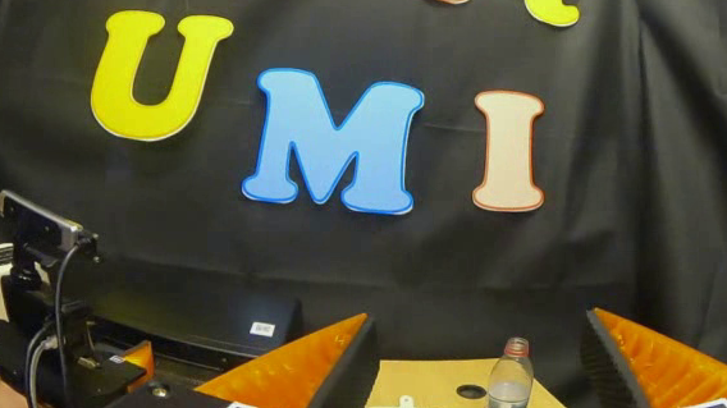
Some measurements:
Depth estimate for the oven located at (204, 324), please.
50.8 centimeters
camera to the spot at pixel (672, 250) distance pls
68.3 centimeters
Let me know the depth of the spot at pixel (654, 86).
74.9 centimeters
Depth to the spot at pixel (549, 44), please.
80.8 centimeters
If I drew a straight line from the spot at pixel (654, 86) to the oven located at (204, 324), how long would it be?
105.1 centimeters
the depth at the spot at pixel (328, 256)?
78.7 centimeters
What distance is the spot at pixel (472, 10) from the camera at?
79.0 centimeters
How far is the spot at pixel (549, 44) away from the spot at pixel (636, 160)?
38.1 centimeters
